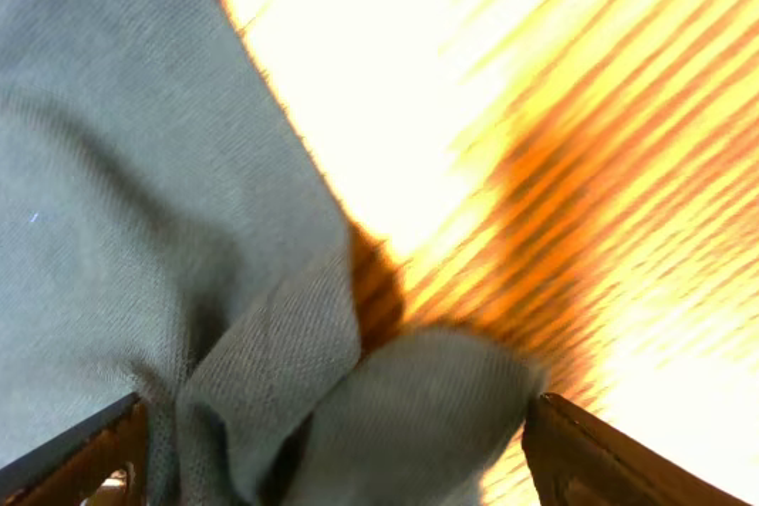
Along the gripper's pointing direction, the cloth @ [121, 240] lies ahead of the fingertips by 3 cm.
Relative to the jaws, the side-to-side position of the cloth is 6 cm left.
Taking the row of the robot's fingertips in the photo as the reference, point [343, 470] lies below it.
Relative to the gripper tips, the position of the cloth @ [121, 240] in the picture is higher.
